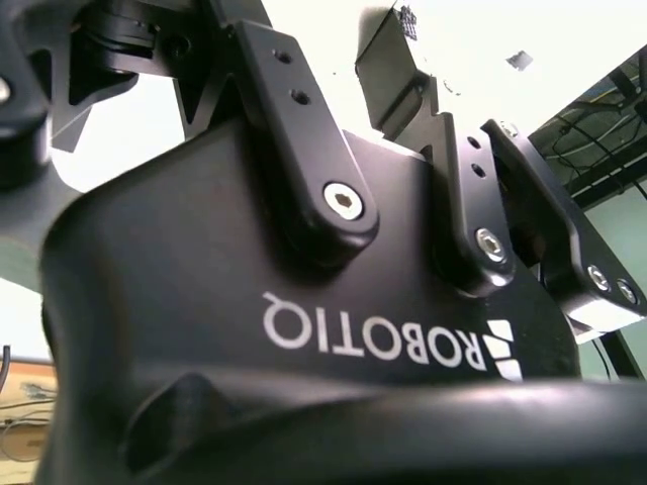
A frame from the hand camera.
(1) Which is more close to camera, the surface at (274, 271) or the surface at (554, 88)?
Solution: The surface at (274, 271).
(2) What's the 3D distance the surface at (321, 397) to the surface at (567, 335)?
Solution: 7.0 centimeters.
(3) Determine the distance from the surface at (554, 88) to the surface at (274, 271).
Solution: 17.6 centimeters.
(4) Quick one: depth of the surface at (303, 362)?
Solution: 6.3 centimeters.
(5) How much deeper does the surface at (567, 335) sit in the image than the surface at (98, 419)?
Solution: 4.6 centimeters.
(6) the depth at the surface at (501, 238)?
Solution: 9.2 centimeters.
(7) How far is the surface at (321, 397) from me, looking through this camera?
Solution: 6.1 centimeters.
